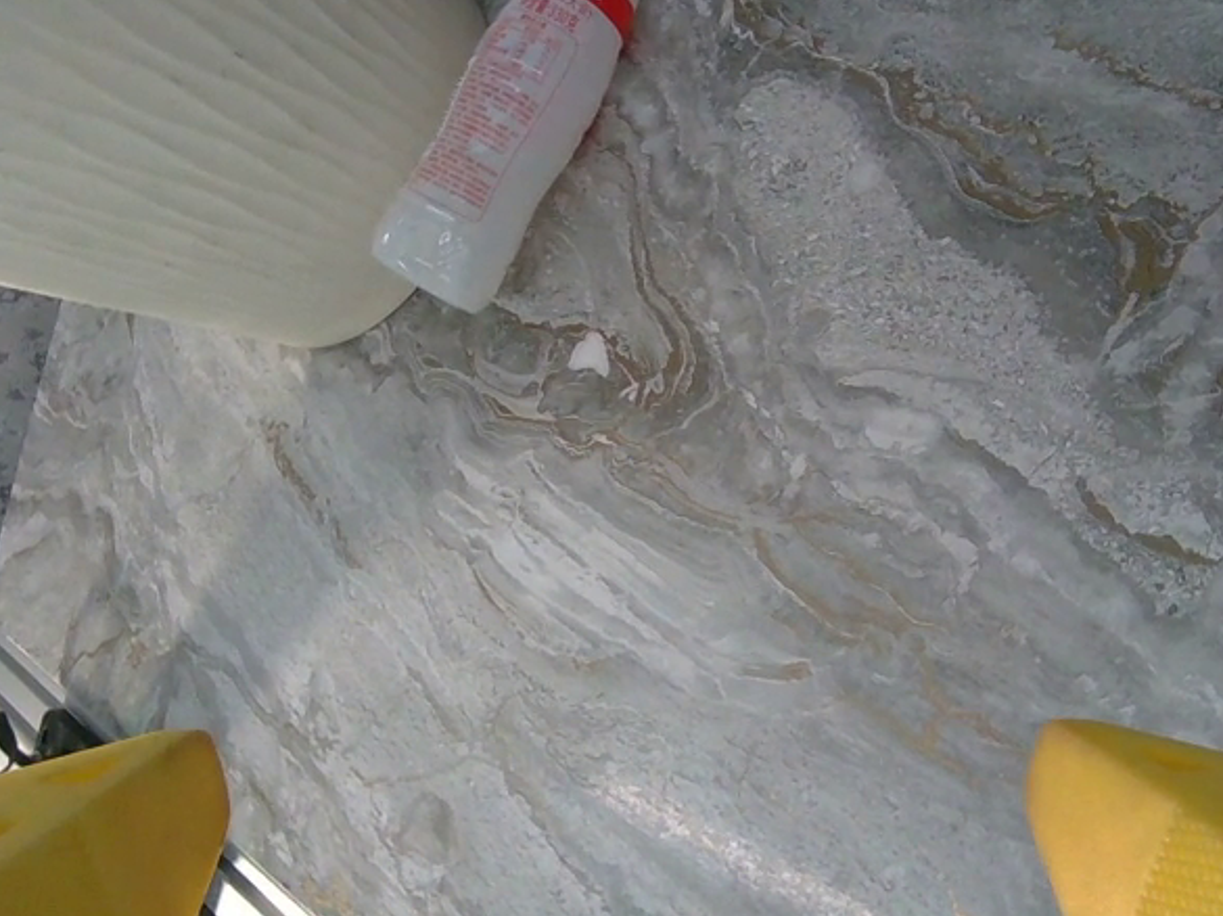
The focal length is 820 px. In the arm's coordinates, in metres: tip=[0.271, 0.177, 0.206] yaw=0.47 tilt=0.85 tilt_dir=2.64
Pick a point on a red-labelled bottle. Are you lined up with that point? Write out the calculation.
Red-labelled bottle: pixel (509, 130)
Spot straight below the gripper: (964, 683)
Gap right in the picture ≈ -0.144 m
Gap up in the picture ≈ 0.222 m
Picture right, in the arm's axes = (cos(yaw), sin(yaw)) = (cos(0.47), sin(0.47)) = (0.892, 0.453)
Picture up, in the arm's axes = (-sin(yaw), cos(yaw)) = (-0.453, 0.892)
Move = gap right * picture right + gap up * picture up = -0.144 * (0.892, 0.453) + 0.222 * (-0.453, 0.892) = (-0.229, 0.133) m
Goal = tip + move = (0.271, 0.177) + (-0.229, 0.133) = (0.042, 0.310) m
Distance to move = sqrt((-0.229)^2 + 0.133^2) = 0.265 m
Lined up (within 0.02 m)? 0.265 >= 0.02, so no
